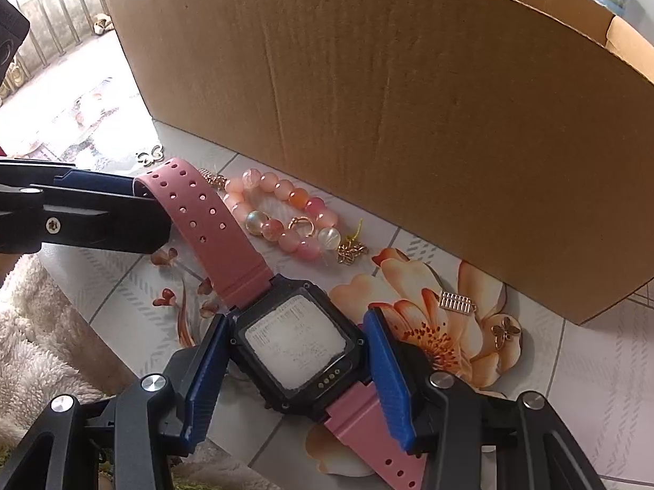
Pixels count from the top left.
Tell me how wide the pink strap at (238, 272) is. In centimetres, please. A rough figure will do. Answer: 2 cm
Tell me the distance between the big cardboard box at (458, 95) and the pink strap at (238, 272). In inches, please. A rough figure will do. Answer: 4 in
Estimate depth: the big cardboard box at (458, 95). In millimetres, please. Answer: 76 mm
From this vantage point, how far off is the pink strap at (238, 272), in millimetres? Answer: 126 mm
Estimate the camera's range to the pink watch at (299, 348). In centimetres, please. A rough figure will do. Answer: 11 cm
